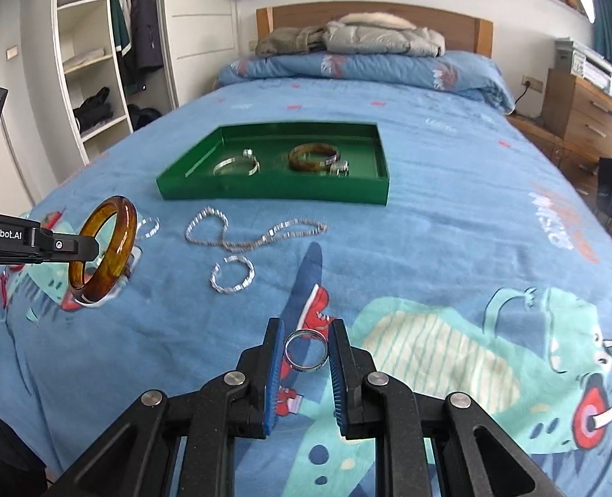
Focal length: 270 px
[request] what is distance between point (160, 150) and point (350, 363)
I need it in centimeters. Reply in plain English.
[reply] ~61.2 cm
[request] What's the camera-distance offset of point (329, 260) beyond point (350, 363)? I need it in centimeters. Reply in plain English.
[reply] That's about 16.2 cm.
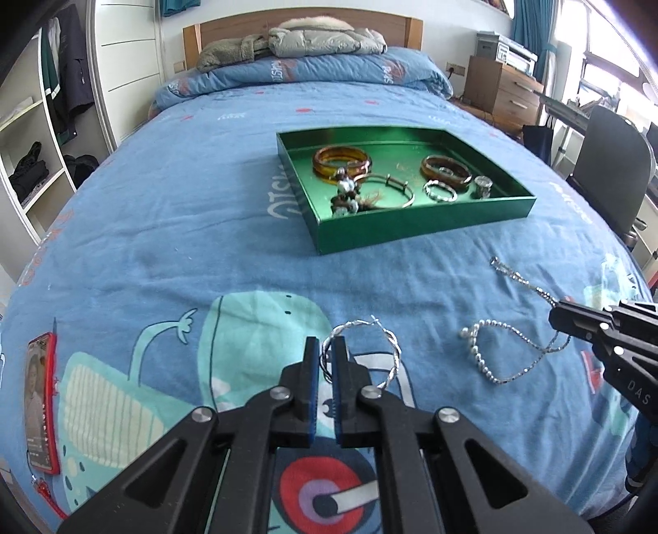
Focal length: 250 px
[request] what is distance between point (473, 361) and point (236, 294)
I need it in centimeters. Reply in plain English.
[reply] ~18.1 cm
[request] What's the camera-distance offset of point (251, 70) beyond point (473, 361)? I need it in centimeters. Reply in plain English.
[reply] That's about 69.3 cm.
